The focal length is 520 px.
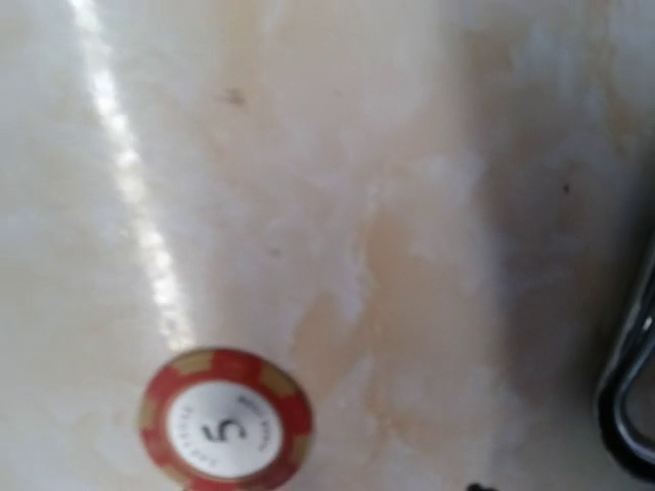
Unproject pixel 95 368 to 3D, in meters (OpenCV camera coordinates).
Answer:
(-0.052, 0.028, 0.113)

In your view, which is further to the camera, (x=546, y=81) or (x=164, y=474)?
(x=164, y=474)

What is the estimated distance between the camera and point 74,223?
0.105 meters

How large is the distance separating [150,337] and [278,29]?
0.070 metres

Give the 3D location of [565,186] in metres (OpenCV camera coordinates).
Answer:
(0.052, -0.013, 0.105)

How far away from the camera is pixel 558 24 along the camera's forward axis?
0.096 m

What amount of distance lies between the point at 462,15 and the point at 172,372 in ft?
0.321

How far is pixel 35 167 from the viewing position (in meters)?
0.102

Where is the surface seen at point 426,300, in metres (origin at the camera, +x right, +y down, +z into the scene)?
(0.022, 0.012, 0.110)

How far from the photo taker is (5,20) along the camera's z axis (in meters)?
0.094

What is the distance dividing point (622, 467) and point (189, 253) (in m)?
0.109

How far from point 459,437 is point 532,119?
0.246 ft

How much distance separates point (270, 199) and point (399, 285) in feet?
0.106

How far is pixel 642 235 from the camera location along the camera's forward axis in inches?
4.24

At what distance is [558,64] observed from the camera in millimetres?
99

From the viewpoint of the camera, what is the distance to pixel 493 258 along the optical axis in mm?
108

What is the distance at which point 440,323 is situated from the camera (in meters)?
0.112

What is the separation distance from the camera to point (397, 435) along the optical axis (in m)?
0.119

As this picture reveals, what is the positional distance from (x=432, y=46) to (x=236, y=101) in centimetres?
4.0
